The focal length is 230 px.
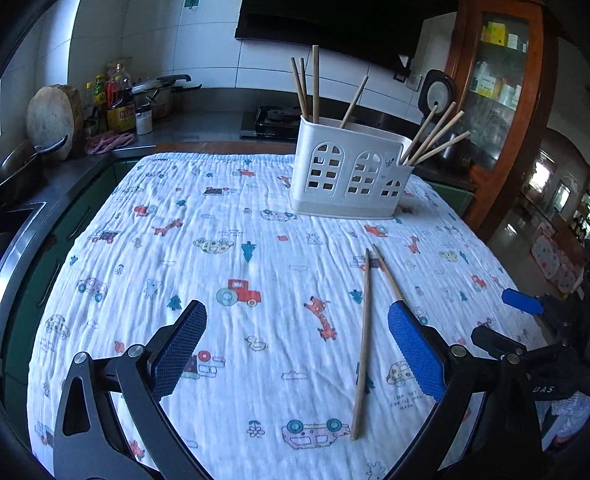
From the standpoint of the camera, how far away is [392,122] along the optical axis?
44.25 inches

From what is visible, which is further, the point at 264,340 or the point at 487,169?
the point at 487,169

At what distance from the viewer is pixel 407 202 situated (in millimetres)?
468

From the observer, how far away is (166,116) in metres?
0.790

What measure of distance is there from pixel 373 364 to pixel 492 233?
1.360 meters

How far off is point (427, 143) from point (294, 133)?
0.565m

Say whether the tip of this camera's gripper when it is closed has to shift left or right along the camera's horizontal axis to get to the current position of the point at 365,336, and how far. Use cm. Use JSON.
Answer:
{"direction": "right", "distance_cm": 6.8}

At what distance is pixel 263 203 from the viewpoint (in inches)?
14.24

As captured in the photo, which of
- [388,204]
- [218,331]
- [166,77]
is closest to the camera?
[218,331]

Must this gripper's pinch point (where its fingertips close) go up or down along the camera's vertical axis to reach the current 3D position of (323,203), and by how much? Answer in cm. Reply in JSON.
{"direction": "up", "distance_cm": 8.9}

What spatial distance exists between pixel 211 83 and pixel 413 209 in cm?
104.4

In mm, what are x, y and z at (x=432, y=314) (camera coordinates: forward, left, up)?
(240, -170, -95)

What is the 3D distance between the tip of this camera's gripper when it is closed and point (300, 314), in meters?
0.101

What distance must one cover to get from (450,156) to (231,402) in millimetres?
1173

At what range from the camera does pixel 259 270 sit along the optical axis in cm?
25.5

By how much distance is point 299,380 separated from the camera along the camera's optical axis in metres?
0.170

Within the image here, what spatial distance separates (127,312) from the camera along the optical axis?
6.92 inches

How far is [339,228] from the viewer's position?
0.347m

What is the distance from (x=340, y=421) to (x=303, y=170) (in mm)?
303

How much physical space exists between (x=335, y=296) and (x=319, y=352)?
0.070 meters

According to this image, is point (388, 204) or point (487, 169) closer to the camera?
point (388, 204)

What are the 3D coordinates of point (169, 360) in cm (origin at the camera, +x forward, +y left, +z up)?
(6.7, 4.9, -4.6)

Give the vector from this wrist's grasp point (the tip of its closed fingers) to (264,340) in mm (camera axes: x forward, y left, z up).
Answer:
(62, 30, -59)

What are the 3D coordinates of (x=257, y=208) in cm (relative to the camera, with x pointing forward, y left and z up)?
(35.1, 6.3, 4.8)

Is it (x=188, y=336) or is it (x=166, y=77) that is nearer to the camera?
(x=188, y=336)

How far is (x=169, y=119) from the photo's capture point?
0.762m

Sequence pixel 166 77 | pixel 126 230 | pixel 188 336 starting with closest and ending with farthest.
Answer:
pixel 188 336, pixel 126 230, pixel 166 77
